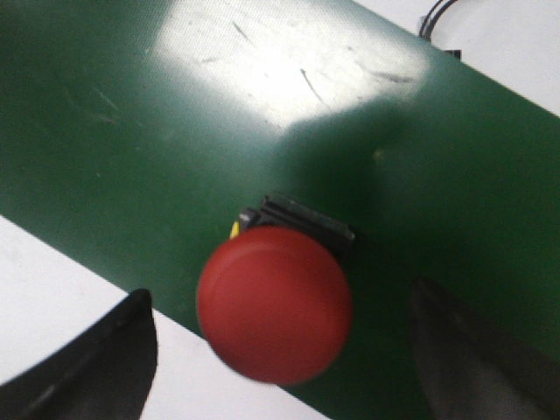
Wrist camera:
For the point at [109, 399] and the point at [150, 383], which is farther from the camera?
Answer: The point at [150, 383].
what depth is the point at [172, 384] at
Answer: 26.7 cm.
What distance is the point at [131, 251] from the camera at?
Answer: 18.1 cm.
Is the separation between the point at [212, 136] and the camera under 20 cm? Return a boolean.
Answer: True
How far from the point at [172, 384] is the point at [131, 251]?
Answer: 12.6 cm.
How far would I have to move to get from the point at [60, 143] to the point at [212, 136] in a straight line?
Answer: 6.3 cm.
